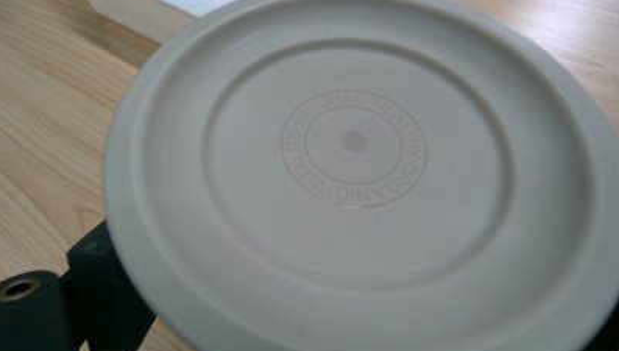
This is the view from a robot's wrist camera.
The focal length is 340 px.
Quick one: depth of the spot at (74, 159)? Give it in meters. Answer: 0.190
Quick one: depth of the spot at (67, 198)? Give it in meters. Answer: 0.175
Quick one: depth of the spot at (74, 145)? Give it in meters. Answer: 0.196
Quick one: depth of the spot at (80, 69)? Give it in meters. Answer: 0.235
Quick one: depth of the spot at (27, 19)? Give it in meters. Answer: 0.269
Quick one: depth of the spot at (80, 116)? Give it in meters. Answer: 0.209
